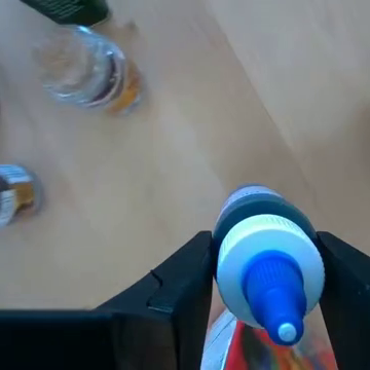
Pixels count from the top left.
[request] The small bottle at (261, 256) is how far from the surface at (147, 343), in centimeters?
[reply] approx 3.7 centimeters
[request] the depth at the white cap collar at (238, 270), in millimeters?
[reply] 78 millimeters from the camera.
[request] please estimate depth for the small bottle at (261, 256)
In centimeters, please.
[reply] Its depth is about 7.6 centimeters.
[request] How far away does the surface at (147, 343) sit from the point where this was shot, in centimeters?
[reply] 4.8 centimeters, roughly.
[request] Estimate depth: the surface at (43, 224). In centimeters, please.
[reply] The camera is 25.1 centimeters from the surface at (43, 224).
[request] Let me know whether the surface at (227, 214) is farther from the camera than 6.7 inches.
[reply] No
